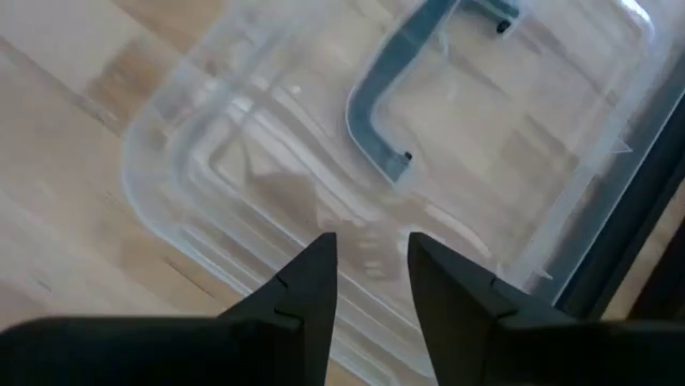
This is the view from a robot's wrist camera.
[request] What distance is the spot at pixel column 35, row 270 from the camera at?
[reply] 13.7 centimeters or so.
[request] distance from camera to the spot at pixel column 286, row 235?
[reply] 15.3 centimeters from the camera.
[request] Distance from camera to the spot at pixel column 564, row 203: does it exceed 40 centimeters?
[reply] no
[request] Which is the more faraway one, the spot at pixel column 630, row 251 or the spot at pixel column 135, row 310?
[reply] It would be the spot at pixel column 630, row 251.
[request] Q: distance between the spot at pixel column 517, row 156 and the spot at pixel column 630, row 251?
[reply] Close to 7.0 centimeters.
[request] What distance is the spot at pixel column 517, row 156 from the camera at?
[reply] The depth is 17.4 centimeters.
[request] Work out how far the spot at pixel column 411, row 330 is from the camera's viewpoint.
[reply] About 16.1 centimeters.
[request] dist the spot at pixel column 35, row 270 to the spot at pixel column 135, row 310?
[reply] About 4.1 centimeters.
